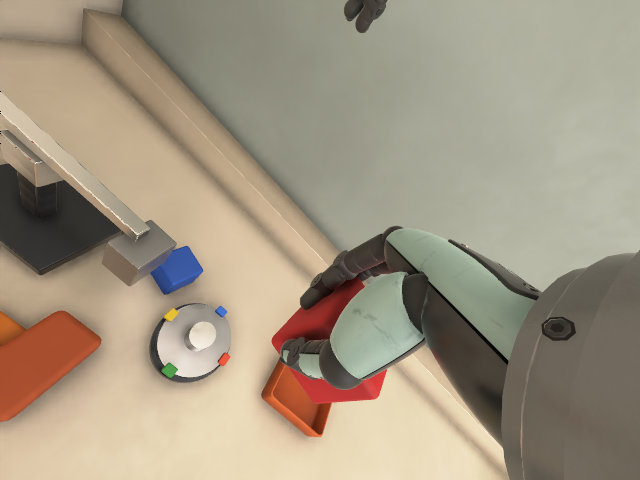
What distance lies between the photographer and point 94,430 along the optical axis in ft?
0.88

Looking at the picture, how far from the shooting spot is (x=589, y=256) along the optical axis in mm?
421

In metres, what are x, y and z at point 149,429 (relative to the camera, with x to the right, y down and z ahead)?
(-0.208, 0.231, 0.295)

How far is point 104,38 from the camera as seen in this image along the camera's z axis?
1.478 ft

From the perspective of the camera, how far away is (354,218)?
0.54m

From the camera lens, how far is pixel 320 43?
1.295 ft

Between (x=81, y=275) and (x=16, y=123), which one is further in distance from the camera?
(x=81, y=275)

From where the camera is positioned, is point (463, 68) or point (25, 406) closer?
point (25, 406)

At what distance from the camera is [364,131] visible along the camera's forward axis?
0.44m

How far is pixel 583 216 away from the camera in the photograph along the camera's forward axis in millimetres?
394

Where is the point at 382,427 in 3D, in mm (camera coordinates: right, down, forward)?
(138, 412, 533)

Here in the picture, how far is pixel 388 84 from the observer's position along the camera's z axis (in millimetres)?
392

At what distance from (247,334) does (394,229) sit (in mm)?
392

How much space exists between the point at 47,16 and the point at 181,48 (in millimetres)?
198

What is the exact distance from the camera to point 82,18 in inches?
17.50

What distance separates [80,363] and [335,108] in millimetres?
514

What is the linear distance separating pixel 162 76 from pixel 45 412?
0.56 m

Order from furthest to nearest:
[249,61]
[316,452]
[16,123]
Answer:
[249,61] > [316,452] > [16,123]

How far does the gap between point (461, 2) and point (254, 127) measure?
38.5 cm

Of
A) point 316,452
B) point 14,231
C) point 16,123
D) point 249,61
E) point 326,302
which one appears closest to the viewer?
point 326,302

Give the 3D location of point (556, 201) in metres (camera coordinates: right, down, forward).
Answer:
(0.386, -0.063, 0.396)

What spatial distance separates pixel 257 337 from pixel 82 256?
11.11 inches
